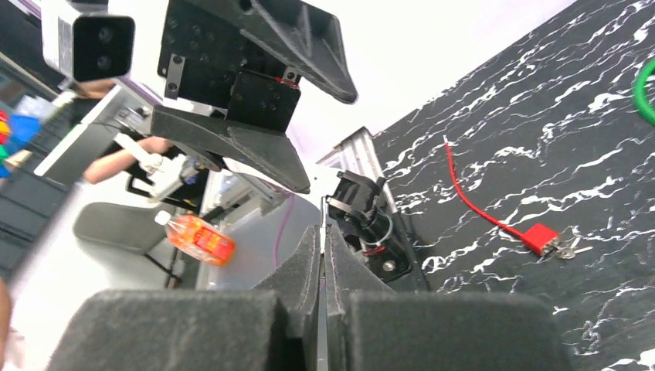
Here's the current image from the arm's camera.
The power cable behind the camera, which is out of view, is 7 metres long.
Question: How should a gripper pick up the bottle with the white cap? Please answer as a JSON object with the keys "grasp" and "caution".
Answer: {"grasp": "Close the jaws gently around the middle of the body", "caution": "Avoid squeezing hard, as the bottle may deform or slip"}

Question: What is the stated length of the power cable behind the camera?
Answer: 7 metres

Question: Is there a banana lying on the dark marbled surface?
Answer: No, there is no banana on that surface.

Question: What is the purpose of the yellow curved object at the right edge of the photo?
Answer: It is green, not yellow; its purpose is unclear.

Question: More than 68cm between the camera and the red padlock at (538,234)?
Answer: No.

